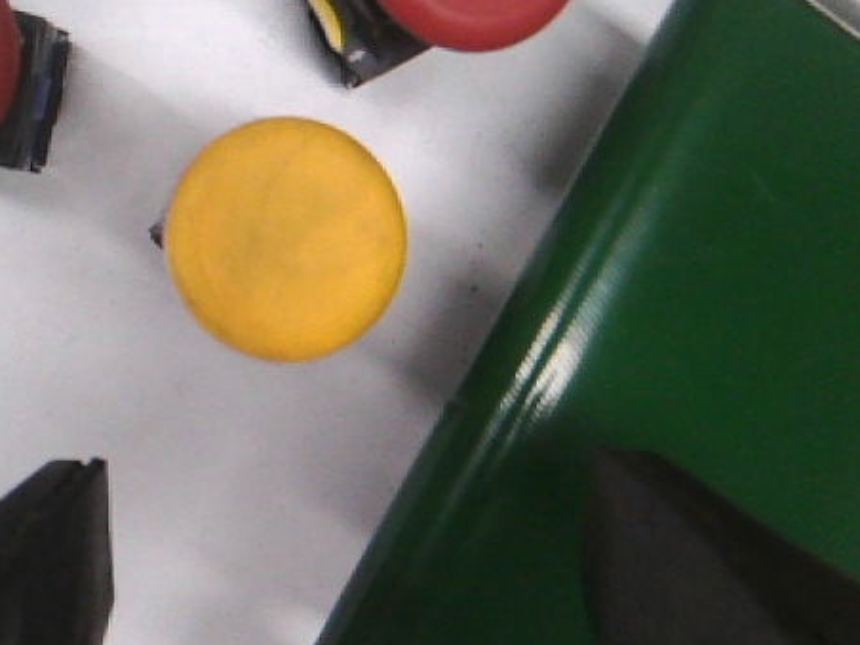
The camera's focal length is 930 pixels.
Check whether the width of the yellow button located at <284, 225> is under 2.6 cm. Nope.
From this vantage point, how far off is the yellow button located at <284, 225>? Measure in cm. 14.6
